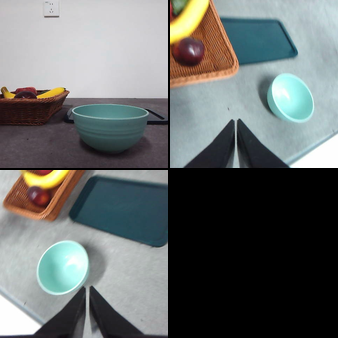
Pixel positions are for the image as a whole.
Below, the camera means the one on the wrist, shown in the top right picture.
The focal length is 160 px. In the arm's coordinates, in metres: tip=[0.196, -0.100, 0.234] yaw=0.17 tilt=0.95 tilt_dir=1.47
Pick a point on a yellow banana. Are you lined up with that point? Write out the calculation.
Yellow banana: at (173, 28)
Going straight down, the gripper lands at: (196, 159)
Gap right in the image ≈ -0.086 m
Gap up in the image ≈ 0.237 m
Image right, in the arm's axes = (cos(yaw), sin(yaw)) = (cos(0.17), sin(0.17)) = (0.986, 0.169)
Image up, in the arm's axes = (-sin(yaw), cos(yaw)) = (-0.169, 0.986)
Move = gap right · image right + gap up · image up = -0.086 · (0.986, 0.169) + 0.237 · (-0.169, 0.986) = (-0.125, 0.219) m
Target = tip + move = (0.196, -0.100) + (-0.125, 0.219) = (0.071, 0.119) m
Distance to move = √((-0.125)² + 0.219²) = 0.252 m
Lined up (within 0.02 m)? 0.252 ≥ 0.02, so no
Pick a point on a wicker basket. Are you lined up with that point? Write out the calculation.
Wicker basket: at (222, 45)
Going straight down, the gripper lands at: (196, 159)
Gap right in the image ≈ 0.021 m
Gap up in the image ≈ 0.230 m
Image right, in the arm's axes = (cos(yaw), sin(yaw)) = (cos(0.17), sin(0.17)) = (0.986, 0.169)
Image up, in the arm's axes = (-sin(yaw), cos(yaw)) = (-0.169, 0.986)
Move = gap right · image right + gap up · image up = 0.021 · (0.986, 0.169) + 0.230 · (-0.169, 0.986) = (-0.018, 0.230) m
Target = tip + move = (0.196, -0.100) + (-0.018, 0.230) = (0.178, 0.130) m
Distance to move = √((-0.018)² + 0.230²) = 0.231 m
Lined up (within 0.02 m)? 0.231 ≥ 0.02, so no
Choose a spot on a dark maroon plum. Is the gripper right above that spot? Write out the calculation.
Dark maroon plum: at (188, 51)
Going straight down, the gripper lands at: (196, 159)
Gap right in the image ≈ -0.048 m
Gap up in the image ≈ 0.177 m
Image right, in the arm's axes = (cos(yaw), sin(yaw)) = (cos(0.17), sin(0.17)) = (0.986, 0.169)
Image up, in the arm's axes = (-sin(yaw), cos(yaw)) = (-0.169, 0.986)
Move = gap right · image right + gap up · image up = -0.048 · (0.986, 0.169) + 0.177 · (-0.169, 0.986) = (-0.077, 0.166) m
Target = tip + move = (0.196, -0.100) + (-0.077, 0.166) = (0.119, 0.066) m
Distance to move = √((-0.077)² + 0.166²) = 0.183 m
Lined up (within 0.02 m)? 0.183 ≥ 0.02, so no
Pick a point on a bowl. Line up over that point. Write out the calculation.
Bowl: at (291, 97)
Going straight down, the gripper lands at: (196, 159)
Gap right in the image ≈ 0.243 m
Gap up in the image ≈ 0.167 m
Image right, in the arm's axes = (cos(yaw), sin(yaw)) = (cos(0.17), sin(0.17)) = (0.986, 0.169)
Image up, in the arm's axes = (-sin(yaw), cos(yaw)) = (-0.169, 0.986)
Move = gap right · image right + gap up · image up = 0.243 · (0.986, 0.169) + 0.167 · (-0.169, 0.986) = (0.211, 0.206) m
Target = tip + move = (0.196, -0.100) + (0.211, 0.206) = (0.407, 0.106) m
Distance to move = √(0.211² + 0.206²) = 0.295 m
Lined up before the move (within 0.02 m)? 0.295 ≥ 0.02, so no
